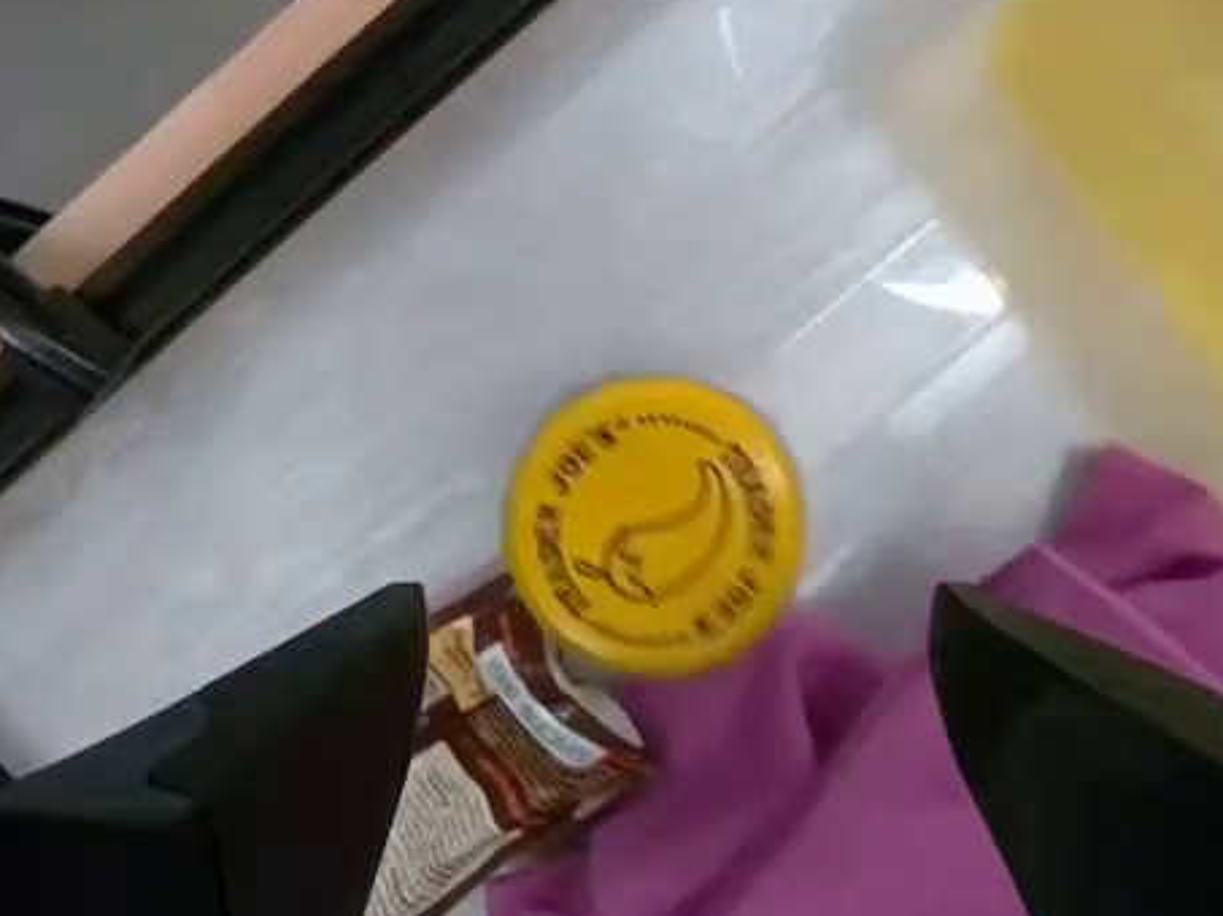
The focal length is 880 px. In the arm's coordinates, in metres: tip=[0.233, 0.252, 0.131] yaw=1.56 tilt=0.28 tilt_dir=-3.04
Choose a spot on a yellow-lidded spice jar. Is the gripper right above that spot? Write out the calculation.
Yellow-lidded spice jar: at (657, 522)
Where the gripper would land: (663, 513)
Error right in the picture ≈ -0.002 m
Error up in the picture ≈ -0.002 m
Picture right, in the arm's axes = (cos(yaw), sin(yaw)) = (cos(1.56), sin(1.56)) = (0.011, 1.000)
Picture up, in the arm's axes = (-sin(yaw), cos(yaw)) = (-1.000, 0.011)
Move = error right · picture right + error up · picture up = -0.002 · (0.011, 1.000) + (-0.002) · (-1.000, 0.011) = (0.002, -0.002) m
Goal = tip + move = (0.233, 0.252) + (0.002, -0.002) = (0.235, 0.250) m
Distance to move = √(0.002² + (-0.002)²) = 0.003 m
Lined up (within 0.02 m)? 0.003 < 0.02, so yes
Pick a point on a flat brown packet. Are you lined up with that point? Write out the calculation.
Flat brown packet: at (508, 766)
Where the gripper would land: (663, 513)
Error right in the picture ≈ -0.042 m
Error up in the picture ≈ -0.068 m
Picture right, in the arm's axes = (cos(yaw), sin(yaw)) = (cos(1.56), sin(1.56)) = (0.011, 1.000)
Picture up, in the arm's axes = (-sin(yaw), cos(yaw)) = (-1.000, 0.011)
Move = error right · picture right + error up · picture up = -0.042 · (0.011, 1.000) + (-0.068) · (-1.000, 0.011) = (0.068, -0.043) m
Goal = tip + move = (0.233, 0.252) + (0.068, -0.043) = (0.301, 0.209) m
Distance to move = √(0.068² + (-0.043)²) = 0.080 m
Lined up (within 0.02 m)? 0.080 ≥ 0.02, so no
